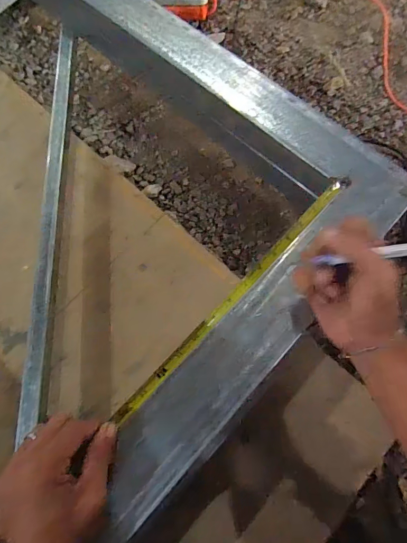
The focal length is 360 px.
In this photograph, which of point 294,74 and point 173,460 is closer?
point 173,460

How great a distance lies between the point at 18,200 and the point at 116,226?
198 mm

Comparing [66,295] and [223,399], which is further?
[66,295]

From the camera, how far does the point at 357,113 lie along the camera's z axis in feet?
2.318

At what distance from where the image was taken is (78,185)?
642 mm

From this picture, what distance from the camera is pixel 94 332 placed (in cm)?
56.7

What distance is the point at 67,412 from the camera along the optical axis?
530 mm

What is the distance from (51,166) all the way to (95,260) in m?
0.166

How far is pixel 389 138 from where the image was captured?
2.263ft

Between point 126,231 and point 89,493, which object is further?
point 126,231

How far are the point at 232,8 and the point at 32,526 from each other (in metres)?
0.988

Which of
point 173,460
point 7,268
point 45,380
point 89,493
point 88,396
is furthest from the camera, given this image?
point 7,268

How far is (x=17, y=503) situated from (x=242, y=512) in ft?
1.017

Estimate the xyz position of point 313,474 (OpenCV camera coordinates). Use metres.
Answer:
(0.152, 0.278, 0.500)

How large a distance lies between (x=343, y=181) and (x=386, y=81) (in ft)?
1.544

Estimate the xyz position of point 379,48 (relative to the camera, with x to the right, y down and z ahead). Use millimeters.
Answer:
(390, -494, 755)

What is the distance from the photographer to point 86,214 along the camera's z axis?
2.043 ft

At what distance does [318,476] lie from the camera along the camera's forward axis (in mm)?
499

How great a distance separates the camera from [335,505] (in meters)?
0.489

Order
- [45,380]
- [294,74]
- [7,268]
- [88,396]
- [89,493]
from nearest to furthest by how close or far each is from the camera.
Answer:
[89,493], [45,380], [88,396], [7,268], [294,74]

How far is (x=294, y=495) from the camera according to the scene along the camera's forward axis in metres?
0.491

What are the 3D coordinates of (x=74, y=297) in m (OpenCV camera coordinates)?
(-0.209, 0.041, 0.584)

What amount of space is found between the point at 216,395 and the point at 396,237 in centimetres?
44.9
